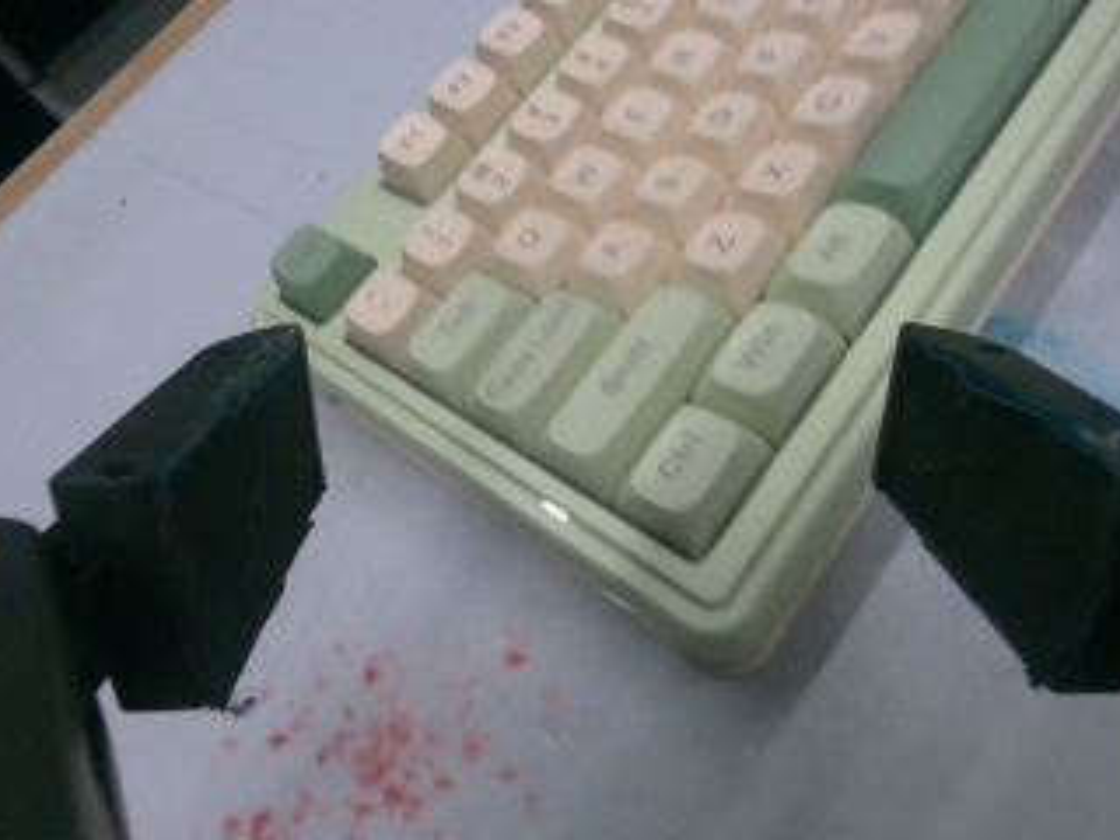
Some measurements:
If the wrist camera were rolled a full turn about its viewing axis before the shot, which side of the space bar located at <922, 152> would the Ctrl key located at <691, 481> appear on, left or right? left
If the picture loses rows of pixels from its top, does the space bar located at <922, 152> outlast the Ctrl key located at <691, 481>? no
